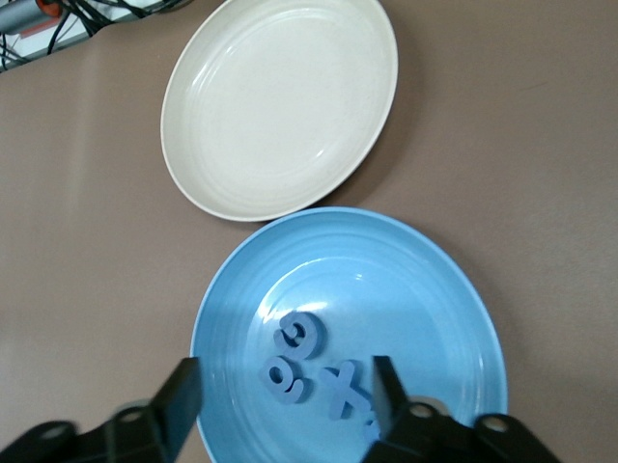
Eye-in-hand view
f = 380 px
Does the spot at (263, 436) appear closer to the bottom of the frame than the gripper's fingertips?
yes
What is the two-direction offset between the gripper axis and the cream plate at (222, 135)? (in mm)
left by 61 millimeters; up by 123 millimeters
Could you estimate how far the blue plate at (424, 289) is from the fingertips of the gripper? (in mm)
~98 millimeters
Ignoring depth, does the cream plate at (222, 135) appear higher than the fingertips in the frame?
yes
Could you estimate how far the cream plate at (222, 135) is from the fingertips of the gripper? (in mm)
~212 millimeters
